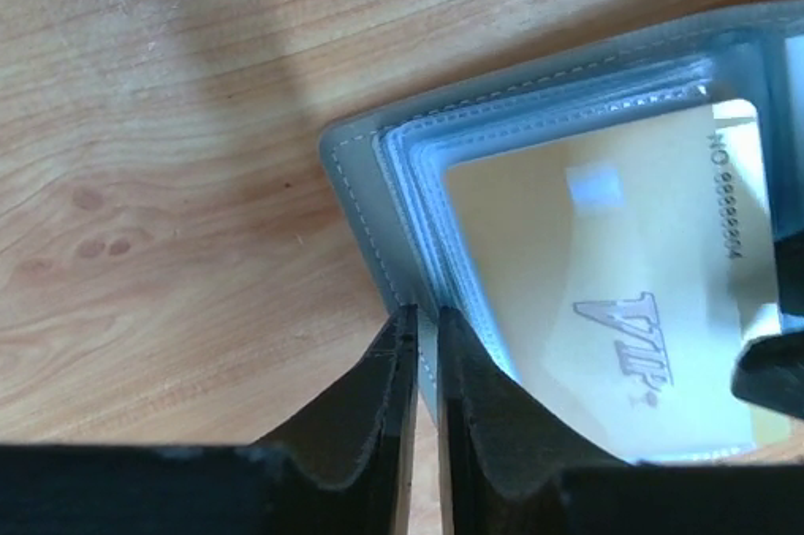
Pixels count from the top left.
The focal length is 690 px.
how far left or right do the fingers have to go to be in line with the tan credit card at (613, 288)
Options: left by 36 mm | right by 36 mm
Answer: right by 36 mm
